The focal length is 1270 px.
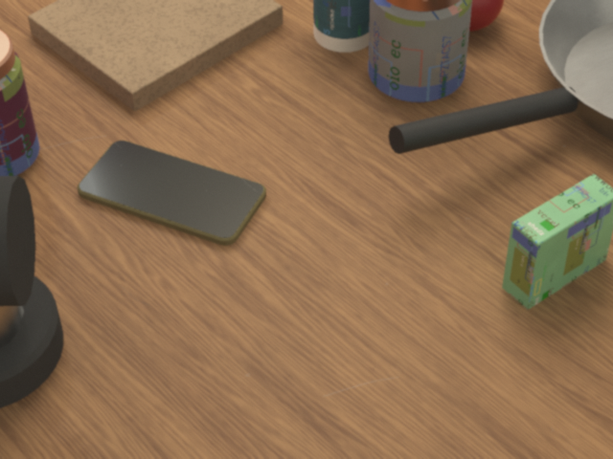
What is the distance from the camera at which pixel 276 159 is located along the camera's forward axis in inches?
41.32

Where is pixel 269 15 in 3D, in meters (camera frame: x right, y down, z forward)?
(-0.034, -0.195, 1.153)

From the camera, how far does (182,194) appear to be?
1.011 m

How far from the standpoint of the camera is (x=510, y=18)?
3.854ft

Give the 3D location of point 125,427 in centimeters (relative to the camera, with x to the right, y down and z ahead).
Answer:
(-12.3, 13.6, 86.8)

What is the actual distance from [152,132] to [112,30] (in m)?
0.123

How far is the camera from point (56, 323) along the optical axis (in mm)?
892

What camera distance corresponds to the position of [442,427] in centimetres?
86.4

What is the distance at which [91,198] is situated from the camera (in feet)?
3.327

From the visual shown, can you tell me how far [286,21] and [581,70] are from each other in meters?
0.273

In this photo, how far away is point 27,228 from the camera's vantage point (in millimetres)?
849

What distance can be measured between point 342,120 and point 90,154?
0.214 metres

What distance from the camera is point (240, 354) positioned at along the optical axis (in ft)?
2.986

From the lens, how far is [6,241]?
0.789 m

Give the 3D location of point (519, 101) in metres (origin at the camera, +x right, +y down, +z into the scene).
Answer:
(0.170, -0.102, 1.012)
